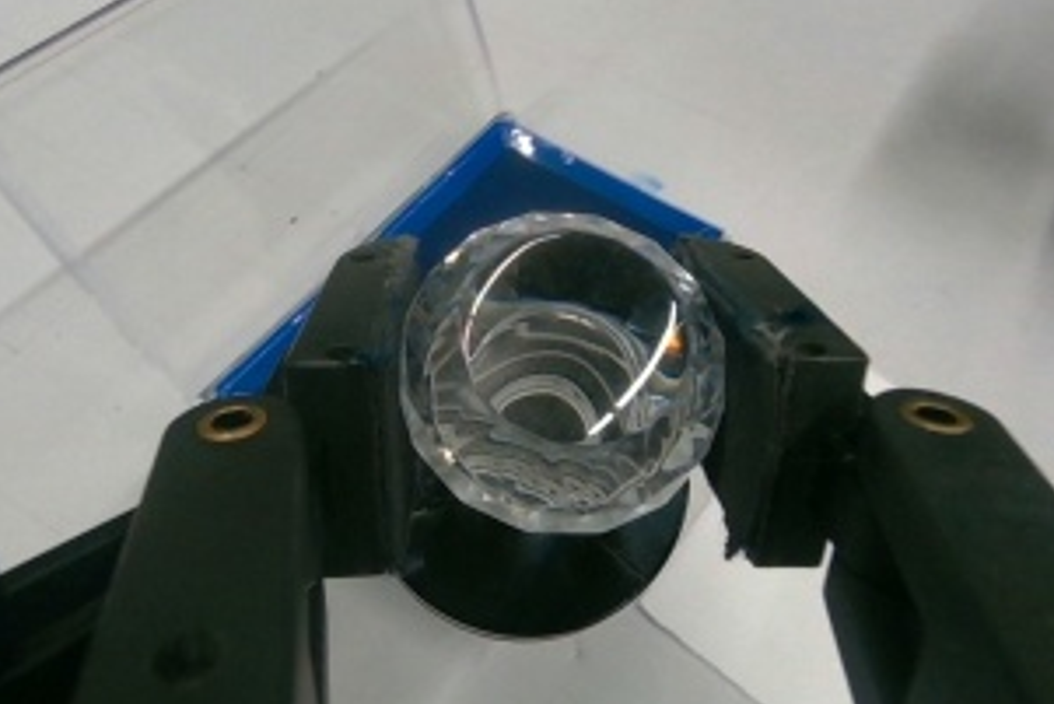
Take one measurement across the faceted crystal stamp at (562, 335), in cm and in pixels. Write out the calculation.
Real size ≈ 4.1 cm
Edges: (562, 215), (562, 534)
Apparent size = 534 − 215 = 319 px
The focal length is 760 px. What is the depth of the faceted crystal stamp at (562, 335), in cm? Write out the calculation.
Depth = focal length × real size ÷ apparent size = 760 × 4.1 ÷ 319 = 9.8 cm
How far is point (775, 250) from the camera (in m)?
0.252
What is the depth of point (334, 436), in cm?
8.2
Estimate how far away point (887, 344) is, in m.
0.234
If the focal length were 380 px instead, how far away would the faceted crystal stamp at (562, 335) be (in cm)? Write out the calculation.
Depth = focal length × real size ÷ apparent size = 380 × 4.1 ÷ 319 = 4.9 cm
